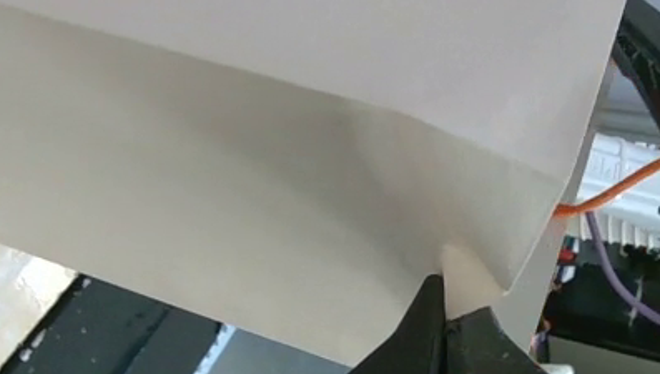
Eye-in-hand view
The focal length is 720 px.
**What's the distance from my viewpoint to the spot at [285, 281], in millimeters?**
The picture puts the spot at [285, 281] at a depth of 162 mm.

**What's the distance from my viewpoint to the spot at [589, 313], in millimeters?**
The picture puts the spot at [589, 313] at a depth of 4078 mm.

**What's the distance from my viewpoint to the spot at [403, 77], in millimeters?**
The picture puts the spot at [403, 77] at a depth of 112 mm.

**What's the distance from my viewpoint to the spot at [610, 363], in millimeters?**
The picture puts the spot at [610, 363] at a depth of 4063 mm.

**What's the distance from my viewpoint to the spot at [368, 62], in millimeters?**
The picture puts the spot at [368, 62] at a depth of 114 mm.

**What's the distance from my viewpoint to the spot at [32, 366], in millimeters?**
The picture puts the spot at [32, 366] at a depth of 392 mm.

